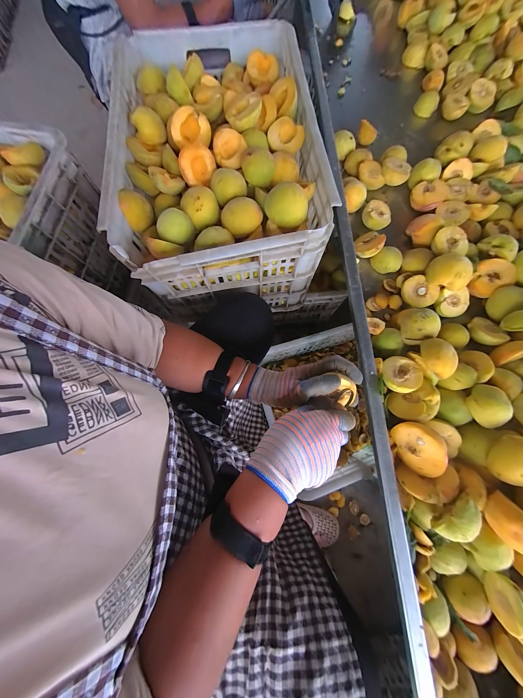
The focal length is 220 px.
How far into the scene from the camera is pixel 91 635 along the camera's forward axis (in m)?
0.134

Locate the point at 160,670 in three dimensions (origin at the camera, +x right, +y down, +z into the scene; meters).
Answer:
(-0.083, 0.262, 0.180)

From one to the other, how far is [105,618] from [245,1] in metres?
1.050

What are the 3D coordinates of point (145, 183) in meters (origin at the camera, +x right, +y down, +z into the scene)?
(-0.199, -0.285, 0.380)

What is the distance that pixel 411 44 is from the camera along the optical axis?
2.166 ft

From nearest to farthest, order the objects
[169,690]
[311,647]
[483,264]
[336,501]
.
[169,690], [311,647], [483,264], [336,501]

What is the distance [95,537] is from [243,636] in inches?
11.78

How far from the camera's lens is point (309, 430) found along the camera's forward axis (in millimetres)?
263

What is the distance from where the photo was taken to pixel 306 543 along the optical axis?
0.410m

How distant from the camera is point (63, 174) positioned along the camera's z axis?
1.256ft

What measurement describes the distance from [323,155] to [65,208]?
0.459m

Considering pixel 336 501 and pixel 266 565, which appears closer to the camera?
pixel 266 565

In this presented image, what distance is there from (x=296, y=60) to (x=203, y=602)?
2.688ft

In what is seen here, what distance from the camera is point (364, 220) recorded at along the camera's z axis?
498 millimetres

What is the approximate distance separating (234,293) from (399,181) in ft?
1.585

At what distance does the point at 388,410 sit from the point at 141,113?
0.671m

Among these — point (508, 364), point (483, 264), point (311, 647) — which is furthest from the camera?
point (483, 264)

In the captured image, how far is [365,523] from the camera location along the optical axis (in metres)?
0.702

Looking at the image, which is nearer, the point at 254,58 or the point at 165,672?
the point at 165,672

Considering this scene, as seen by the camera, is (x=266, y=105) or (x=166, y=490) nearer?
(x=166, y=490)

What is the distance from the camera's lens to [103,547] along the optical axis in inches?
6.09

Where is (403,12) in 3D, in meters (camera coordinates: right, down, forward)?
(0.447, -1.056, 0.693)

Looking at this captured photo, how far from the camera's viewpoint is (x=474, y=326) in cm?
42.6
